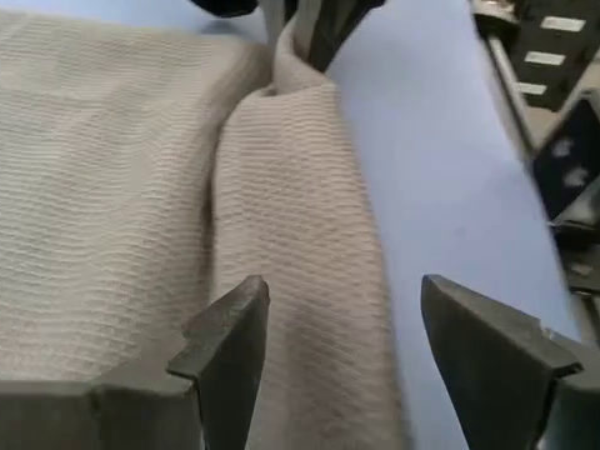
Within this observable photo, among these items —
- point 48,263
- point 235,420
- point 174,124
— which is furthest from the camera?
point 174,124

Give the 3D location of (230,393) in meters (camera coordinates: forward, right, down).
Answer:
(0.074, -0.013, 0.031)

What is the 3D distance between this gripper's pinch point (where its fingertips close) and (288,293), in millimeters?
25

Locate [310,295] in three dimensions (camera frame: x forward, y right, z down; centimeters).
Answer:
(12.7, 0.3, 2.2)

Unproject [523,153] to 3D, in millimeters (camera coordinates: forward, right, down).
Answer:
(212, 118, -38)

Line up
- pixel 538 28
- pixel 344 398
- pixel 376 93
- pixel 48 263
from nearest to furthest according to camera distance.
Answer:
pixel 344 398, pixel 48 263, pixel 376 93, pixel 538 28

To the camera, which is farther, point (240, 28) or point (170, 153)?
point (240, 28)

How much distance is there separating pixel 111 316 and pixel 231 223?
5.0cm

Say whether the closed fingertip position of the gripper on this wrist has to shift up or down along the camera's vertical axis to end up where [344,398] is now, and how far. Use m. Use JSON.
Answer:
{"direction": "down", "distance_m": 0.027}

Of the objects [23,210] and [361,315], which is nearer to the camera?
[361,315]

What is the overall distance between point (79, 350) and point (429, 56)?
0.266 m

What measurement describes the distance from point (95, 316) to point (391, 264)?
0.105 meters

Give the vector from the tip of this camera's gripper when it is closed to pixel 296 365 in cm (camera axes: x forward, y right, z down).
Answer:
(1.0, -1.2, 2.1)

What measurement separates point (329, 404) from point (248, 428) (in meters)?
0.031

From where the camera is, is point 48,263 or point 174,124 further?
point 174,124

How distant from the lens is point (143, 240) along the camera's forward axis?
0.462ft

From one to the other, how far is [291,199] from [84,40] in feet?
0.640

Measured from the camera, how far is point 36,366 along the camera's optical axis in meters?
0.117

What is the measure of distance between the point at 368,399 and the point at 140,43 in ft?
0.768

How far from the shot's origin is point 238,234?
0.145 meters

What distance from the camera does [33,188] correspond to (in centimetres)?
16.6

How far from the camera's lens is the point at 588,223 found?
147mm

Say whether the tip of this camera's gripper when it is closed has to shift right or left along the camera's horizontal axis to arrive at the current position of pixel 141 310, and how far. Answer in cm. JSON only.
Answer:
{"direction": "left", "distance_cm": 6.1}

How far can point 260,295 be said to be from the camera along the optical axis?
0.094 m

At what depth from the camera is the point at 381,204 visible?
0.178 m

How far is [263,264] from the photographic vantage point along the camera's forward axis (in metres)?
0.136

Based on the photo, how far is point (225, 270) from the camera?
0.458 ft
